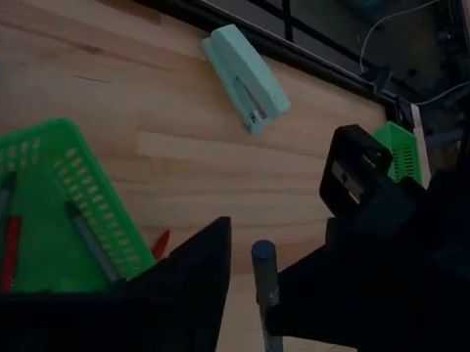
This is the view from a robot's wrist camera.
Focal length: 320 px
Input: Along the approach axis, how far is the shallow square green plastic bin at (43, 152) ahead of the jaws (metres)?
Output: 0.111 metres.
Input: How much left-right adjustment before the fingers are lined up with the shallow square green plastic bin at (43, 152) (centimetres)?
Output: Left: 15.4 centimetres.
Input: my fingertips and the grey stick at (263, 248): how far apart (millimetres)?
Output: 14 millimetres.
